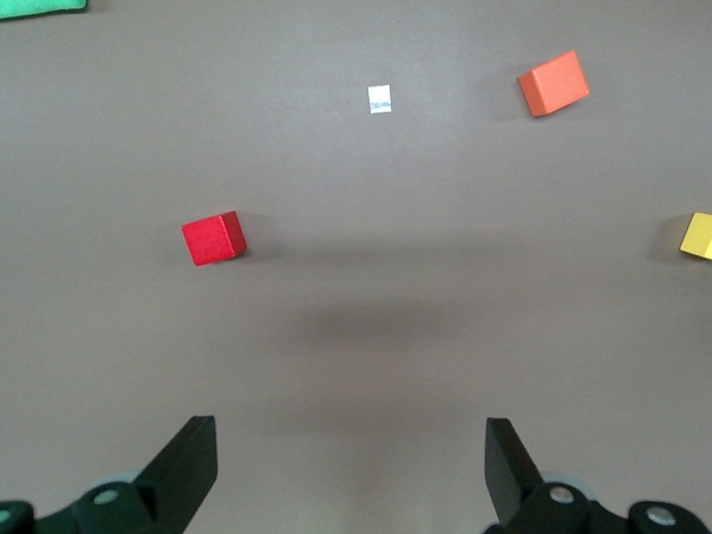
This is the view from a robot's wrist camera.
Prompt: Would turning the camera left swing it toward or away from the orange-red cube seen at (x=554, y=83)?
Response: away from

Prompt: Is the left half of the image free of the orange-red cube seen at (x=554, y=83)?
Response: yes

